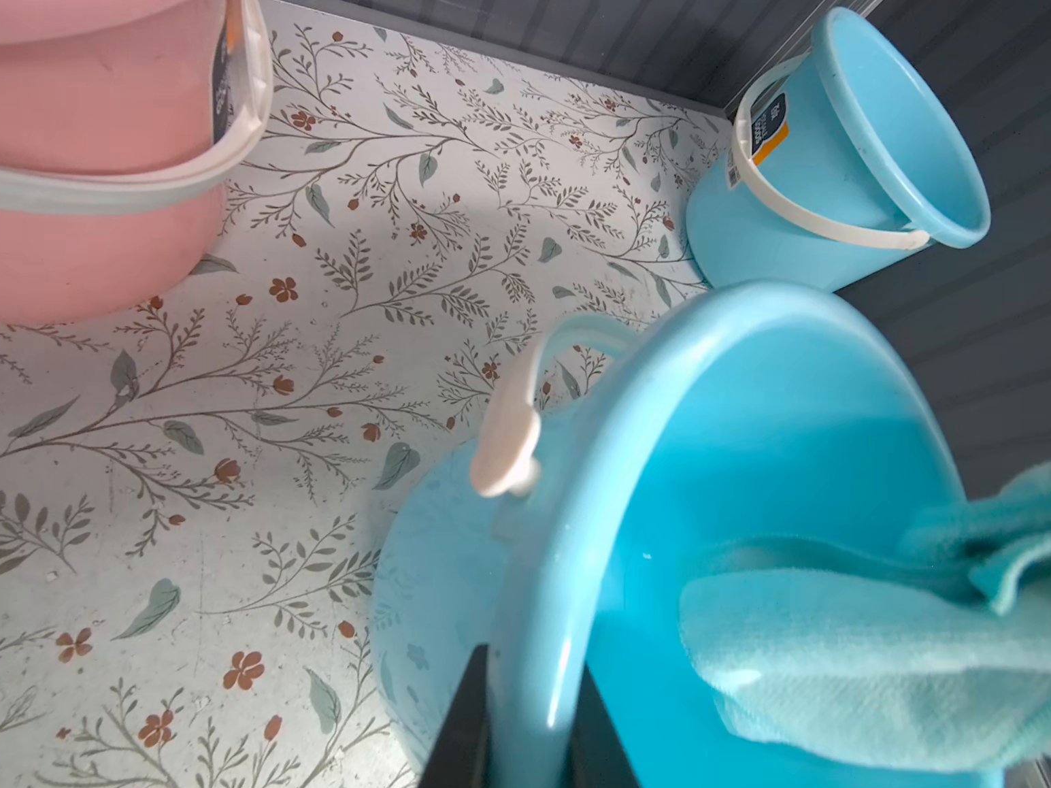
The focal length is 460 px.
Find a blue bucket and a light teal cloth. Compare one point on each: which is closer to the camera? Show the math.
Blue bucket: pixel (847, 177), depth ≈ 34.7 cm
Light teal cloth: pixel (988, 650), depth ≈ 12.8 cm
Comparison: 12.8 < 34.7
Answer: light teal cloth
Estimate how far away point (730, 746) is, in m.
0.190
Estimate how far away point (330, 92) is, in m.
0.348
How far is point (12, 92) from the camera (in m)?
0.123
